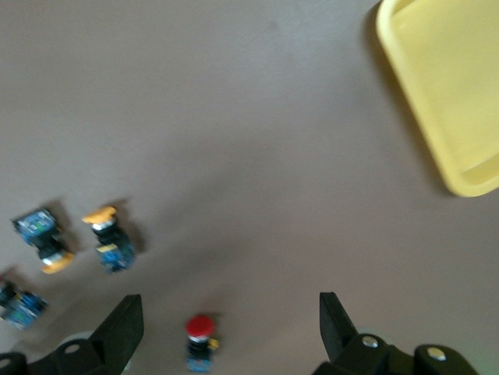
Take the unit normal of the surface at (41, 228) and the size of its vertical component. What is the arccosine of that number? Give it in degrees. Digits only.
52
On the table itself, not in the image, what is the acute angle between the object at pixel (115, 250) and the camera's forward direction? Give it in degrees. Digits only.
16
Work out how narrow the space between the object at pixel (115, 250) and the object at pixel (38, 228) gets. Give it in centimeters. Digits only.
4
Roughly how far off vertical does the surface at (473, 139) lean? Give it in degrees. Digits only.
90
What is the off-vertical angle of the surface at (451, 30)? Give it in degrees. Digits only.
89
